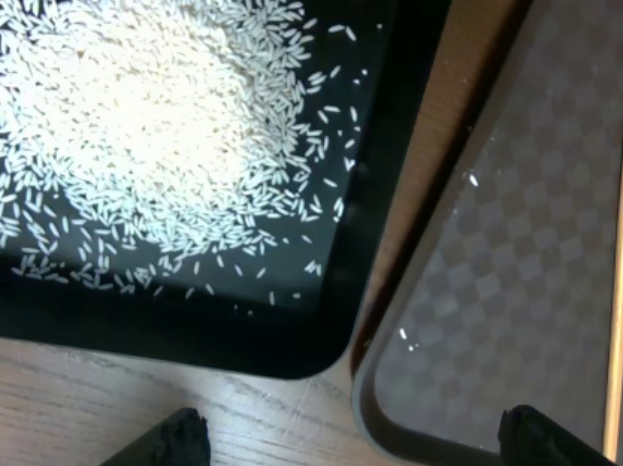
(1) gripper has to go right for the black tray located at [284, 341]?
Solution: no
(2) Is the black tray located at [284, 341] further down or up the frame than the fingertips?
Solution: up
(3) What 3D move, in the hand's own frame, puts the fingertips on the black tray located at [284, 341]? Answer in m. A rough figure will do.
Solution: 0.03 left, 0.06 down and 0.12 forward
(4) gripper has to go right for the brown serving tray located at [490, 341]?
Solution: yes
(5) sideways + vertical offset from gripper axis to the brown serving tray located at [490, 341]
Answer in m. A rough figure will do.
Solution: 0.08 right and 0.08 down
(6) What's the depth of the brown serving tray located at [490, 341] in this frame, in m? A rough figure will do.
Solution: 0.27
